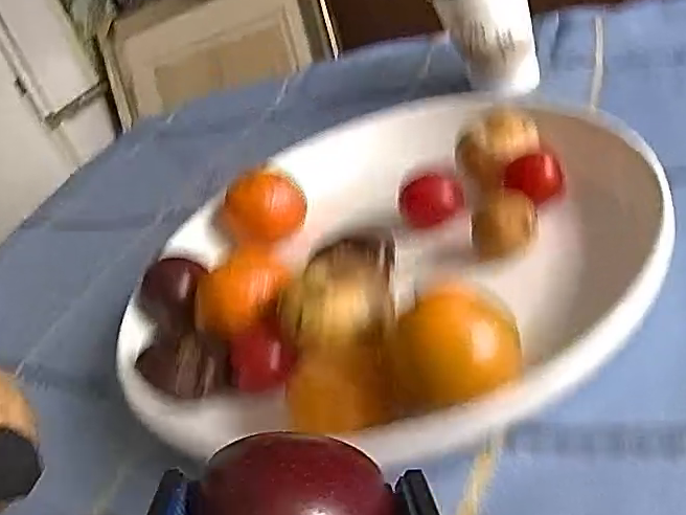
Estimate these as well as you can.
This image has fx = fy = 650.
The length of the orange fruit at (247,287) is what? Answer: Approximately 1.8 in.
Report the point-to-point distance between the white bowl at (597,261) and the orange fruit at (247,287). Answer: Approximately 5.8 in.
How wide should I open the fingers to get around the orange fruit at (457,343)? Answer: Approximately 1.5 in.
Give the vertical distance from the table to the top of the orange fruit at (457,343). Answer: Approximately 2.7 in.
